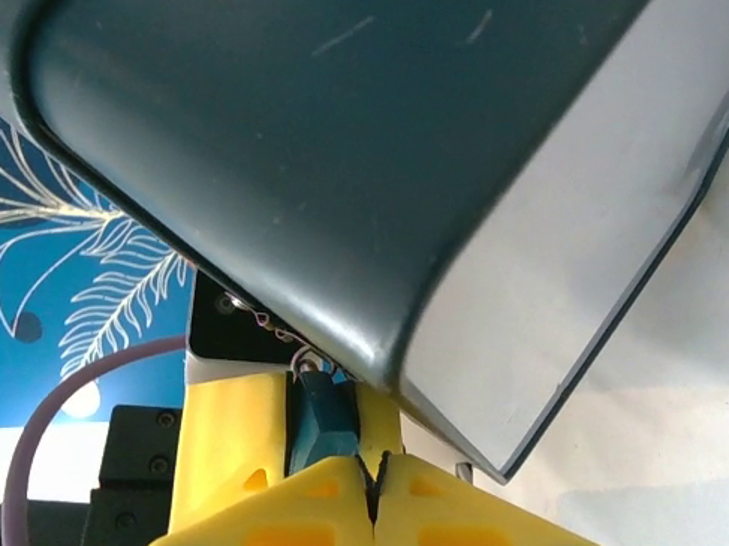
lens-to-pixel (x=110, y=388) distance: 663 mm
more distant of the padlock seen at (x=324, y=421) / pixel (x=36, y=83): the padlock seen at (x=324, y=421)
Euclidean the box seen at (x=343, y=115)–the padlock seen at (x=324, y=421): 67 mm
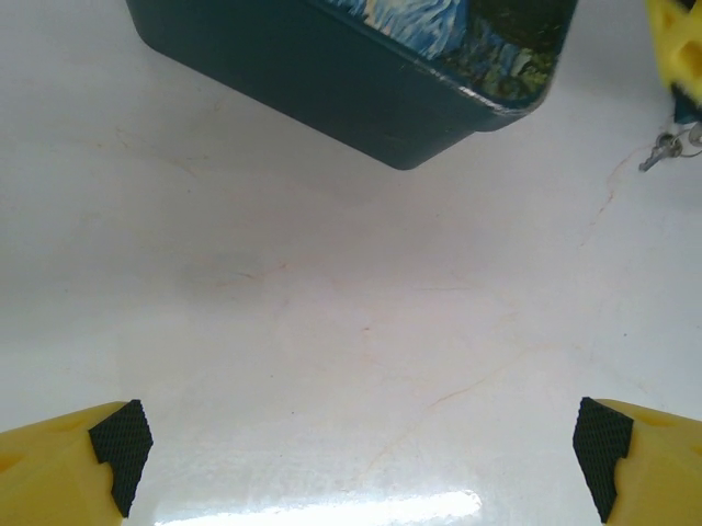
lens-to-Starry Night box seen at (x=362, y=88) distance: 128 mm
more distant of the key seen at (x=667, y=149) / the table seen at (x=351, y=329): the key
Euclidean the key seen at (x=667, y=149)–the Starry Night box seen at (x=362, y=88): 194 mm
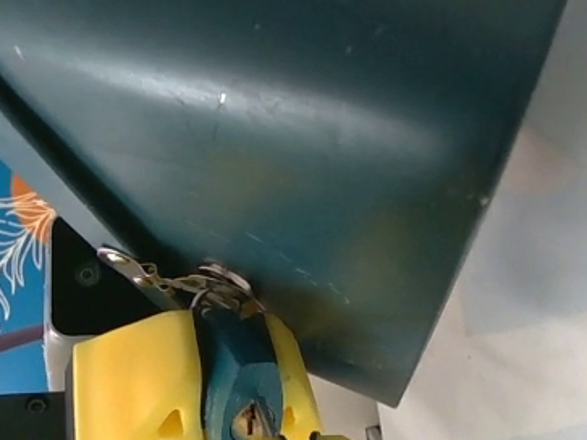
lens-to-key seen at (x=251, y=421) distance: 114 mm
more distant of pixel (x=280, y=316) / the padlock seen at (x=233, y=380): pixel (x=280, y=316)
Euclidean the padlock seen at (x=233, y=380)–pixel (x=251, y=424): 11 mm
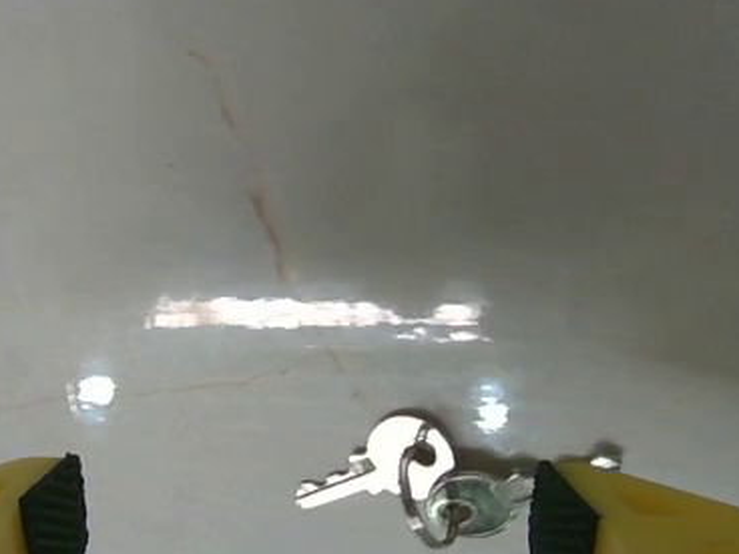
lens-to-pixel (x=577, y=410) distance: 120 mm
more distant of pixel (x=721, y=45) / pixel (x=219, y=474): pixel (x=219, y=474)
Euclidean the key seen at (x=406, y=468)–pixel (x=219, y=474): 35 mm
